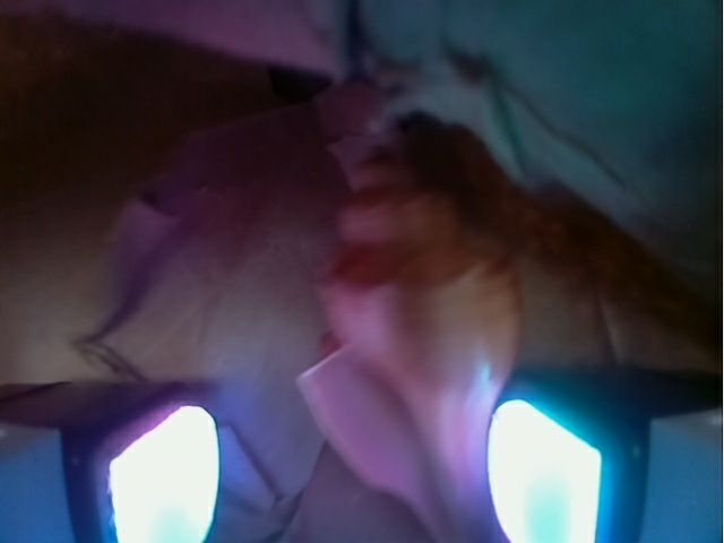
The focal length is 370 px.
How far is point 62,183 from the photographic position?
67 millimetres

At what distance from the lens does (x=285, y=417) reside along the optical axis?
7.2 centimetres

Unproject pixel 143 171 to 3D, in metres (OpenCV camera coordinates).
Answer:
(-0.039, -0.020, 0.071)

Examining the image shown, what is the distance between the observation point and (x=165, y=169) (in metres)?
0.07

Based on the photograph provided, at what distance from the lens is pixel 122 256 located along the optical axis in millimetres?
68

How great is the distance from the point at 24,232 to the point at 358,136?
0.07 m

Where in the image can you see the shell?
(430,328)

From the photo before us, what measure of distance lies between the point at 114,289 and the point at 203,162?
0.03 m

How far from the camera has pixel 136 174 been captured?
70mm

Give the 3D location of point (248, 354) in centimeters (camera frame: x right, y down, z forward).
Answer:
(-1.8, 1.5, 7.1)

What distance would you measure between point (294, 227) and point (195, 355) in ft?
0.10

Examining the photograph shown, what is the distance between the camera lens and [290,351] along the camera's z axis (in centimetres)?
7.3

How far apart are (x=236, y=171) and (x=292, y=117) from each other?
0.01 meters

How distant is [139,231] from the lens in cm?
6.9

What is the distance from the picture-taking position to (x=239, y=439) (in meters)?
0.07
